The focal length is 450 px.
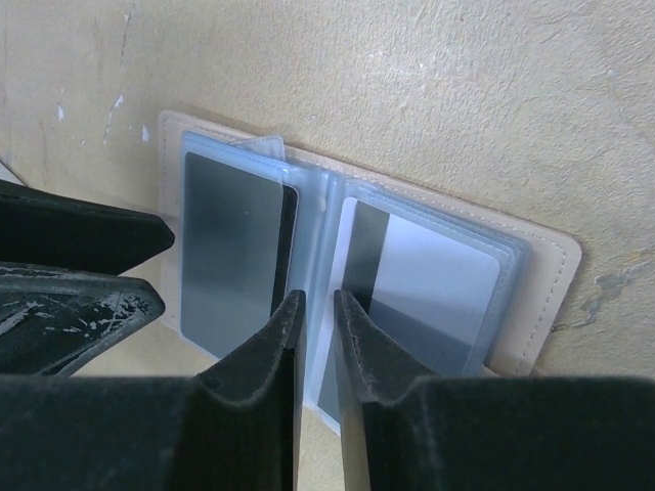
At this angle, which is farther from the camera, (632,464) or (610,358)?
(610,358)

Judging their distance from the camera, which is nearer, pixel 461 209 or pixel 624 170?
pixel 624 170

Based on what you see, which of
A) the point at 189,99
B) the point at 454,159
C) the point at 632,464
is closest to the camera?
the point at 632,464

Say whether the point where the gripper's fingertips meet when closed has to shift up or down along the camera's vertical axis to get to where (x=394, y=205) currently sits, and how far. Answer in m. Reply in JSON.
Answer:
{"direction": "up", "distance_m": 0.030}

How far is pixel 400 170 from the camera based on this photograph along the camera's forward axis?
5.38 inches

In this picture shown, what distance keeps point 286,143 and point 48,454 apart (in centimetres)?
13.7

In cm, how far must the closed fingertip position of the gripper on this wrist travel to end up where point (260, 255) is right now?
3.2

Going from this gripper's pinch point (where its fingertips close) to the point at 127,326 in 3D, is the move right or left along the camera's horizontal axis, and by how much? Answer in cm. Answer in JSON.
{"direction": "left", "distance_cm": 5.8}

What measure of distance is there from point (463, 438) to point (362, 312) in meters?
0.088

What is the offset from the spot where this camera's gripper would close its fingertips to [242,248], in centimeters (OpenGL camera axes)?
(-3.0, 1.7, -2.1)

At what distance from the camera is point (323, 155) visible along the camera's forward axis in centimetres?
15.0

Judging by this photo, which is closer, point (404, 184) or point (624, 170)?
point (624, 170)

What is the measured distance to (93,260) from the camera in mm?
170

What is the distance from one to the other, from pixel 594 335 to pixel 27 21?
289 millimetres

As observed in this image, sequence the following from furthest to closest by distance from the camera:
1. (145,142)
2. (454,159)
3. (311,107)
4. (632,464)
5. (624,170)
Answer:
(145,142)
(311,107)
(454,159)
(624,170)
(632,464)

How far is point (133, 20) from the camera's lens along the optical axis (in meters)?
0.185

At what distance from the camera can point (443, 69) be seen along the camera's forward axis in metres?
0.122

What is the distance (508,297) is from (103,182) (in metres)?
0.202

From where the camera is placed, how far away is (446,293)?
0.130 m

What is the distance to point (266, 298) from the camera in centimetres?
17.0

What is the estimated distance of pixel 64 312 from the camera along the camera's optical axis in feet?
0.413

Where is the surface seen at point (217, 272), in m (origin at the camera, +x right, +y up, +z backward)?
(-0.046, -0.011, -0.183)

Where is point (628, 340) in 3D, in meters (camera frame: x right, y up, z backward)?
(0.078, -0.025, -0.114)

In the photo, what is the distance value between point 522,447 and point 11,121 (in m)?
0.324

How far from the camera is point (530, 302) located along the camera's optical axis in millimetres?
125

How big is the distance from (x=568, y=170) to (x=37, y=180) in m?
0.284

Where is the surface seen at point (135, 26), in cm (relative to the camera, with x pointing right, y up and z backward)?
(-8.0, 9.2, -18.5)
